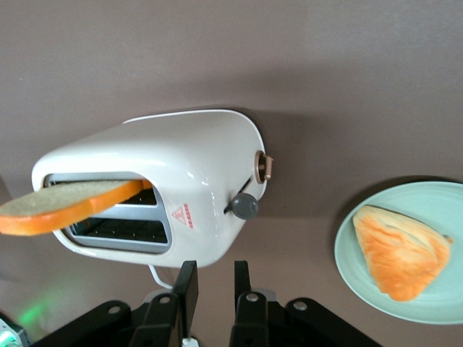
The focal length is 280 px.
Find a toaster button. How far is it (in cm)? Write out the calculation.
Position in the image: (244, 206)
Edges: (231, 201), (257, 211)
Span in pixels = √((257 − 231)² + (211 − 201)²) = 28 px
Real span ≈ 2.4 cm
Distance from the camera = focal length × real span ÷ span in pixels = 280 × 2.4 ÷ 28 = 24.0 cm
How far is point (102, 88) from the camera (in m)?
0.412
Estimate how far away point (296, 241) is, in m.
0.404
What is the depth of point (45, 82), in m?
0.444
